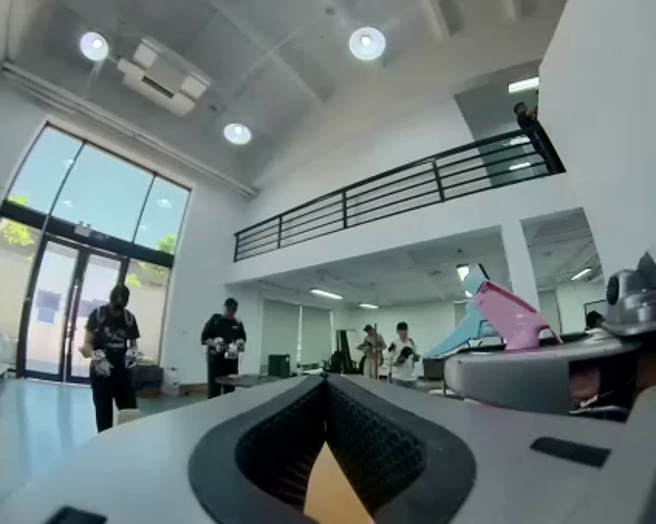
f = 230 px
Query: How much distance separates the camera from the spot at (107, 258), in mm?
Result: About 2844 millimetres
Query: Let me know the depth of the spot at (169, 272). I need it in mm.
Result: About 3658 millimetres
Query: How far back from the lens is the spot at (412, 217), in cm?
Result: About 250.7 centimetres
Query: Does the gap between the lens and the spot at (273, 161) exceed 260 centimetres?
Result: Yes
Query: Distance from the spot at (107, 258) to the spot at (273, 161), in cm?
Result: About 344.0 centimetres
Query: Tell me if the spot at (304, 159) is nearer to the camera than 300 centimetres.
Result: No
